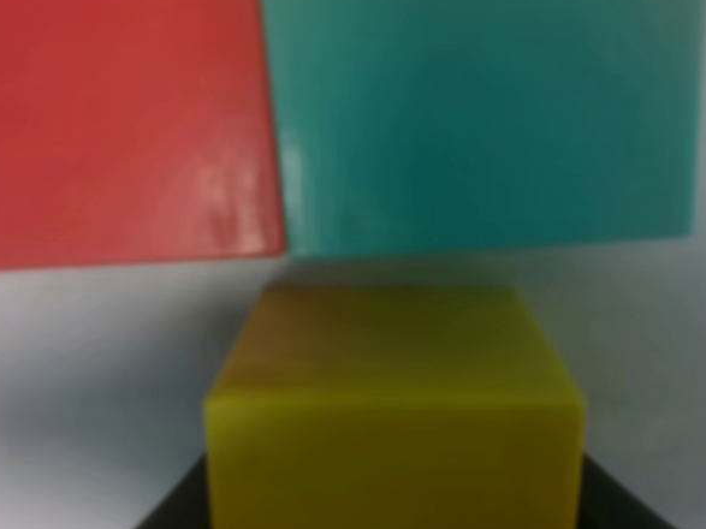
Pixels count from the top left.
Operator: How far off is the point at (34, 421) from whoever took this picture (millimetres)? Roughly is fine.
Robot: 118
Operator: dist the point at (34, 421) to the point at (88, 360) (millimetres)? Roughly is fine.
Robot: 15
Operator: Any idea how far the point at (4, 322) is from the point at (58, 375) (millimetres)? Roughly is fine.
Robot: 12
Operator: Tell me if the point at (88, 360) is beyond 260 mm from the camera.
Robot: no
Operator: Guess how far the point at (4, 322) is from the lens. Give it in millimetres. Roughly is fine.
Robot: 114
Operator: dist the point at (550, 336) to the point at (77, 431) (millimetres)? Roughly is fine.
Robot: 77
